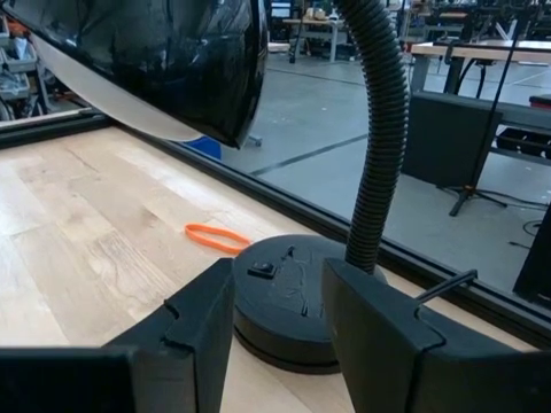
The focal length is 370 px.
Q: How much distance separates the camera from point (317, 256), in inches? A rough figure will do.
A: Maybe 12 inches.
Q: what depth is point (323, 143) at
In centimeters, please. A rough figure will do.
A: 309 centimeters, roughly.
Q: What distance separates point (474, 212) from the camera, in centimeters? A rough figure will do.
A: 226 centimeters from the camera.
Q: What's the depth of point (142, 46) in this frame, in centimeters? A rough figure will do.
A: Looks like 14 centimeters.
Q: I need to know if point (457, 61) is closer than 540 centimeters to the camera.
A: yes
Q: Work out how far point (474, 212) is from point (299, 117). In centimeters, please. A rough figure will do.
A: Approximately 199 centimeters.
